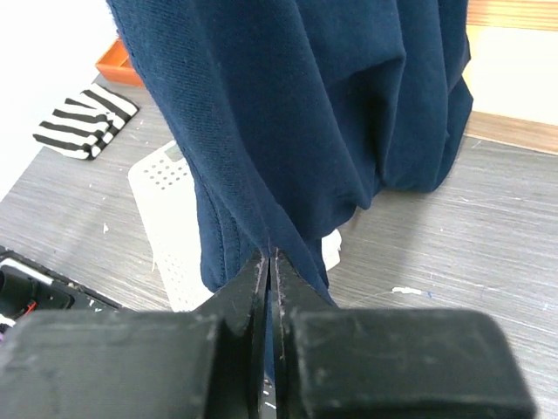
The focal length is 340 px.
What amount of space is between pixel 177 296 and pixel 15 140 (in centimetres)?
61.4

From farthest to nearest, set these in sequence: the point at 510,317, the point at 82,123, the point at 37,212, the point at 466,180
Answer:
1. the point at 82,123
2. the point at 37,212
3. the point at 466,180
4. the point at 510,317

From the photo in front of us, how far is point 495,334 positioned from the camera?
0.03m

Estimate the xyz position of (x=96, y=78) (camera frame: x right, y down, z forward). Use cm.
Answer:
(-44.8, -34.0, 85.2)

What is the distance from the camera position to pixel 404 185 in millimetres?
422

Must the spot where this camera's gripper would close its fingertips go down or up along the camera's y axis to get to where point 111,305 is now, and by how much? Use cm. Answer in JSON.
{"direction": "down", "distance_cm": 12.4}

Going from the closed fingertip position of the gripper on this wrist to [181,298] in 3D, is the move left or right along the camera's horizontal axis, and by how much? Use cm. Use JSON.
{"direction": "left", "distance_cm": 11.5}

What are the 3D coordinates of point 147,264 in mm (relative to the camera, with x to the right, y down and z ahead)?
(-201, 80, 542)

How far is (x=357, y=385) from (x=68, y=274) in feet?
2.18

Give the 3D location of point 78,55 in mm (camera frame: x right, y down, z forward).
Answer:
(-489, -393, 843)

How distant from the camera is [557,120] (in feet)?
1.32

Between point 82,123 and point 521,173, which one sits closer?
point 521,173

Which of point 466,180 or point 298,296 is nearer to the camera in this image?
point 298,296

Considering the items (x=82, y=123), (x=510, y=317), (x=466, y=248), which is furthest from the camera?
(x=82, y=123)

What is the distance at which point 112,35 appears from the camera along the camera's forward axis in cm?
92.0

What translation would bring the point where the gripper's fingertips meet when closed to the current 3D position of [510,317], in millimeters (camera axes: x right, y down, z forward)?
(260, 95, 220)

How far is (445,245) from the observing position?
424 mm

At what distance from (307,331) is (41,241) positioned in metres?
0.75

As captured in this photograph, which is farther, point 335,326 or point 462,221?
point 462,221

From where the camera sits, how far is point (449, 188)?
0.46 meters

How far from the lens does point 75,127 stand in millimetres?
740

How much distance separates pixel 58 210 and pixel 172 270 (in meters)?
0.37

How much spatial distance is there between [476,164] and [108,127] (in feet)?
2.24

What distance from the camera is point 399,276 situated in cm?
42.3

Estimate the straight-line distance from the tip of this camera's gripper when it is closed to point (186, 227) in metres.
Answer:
0.41

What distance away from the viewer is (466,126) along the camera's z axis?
0.47 m

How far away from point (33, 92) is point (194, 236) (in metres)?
0.58
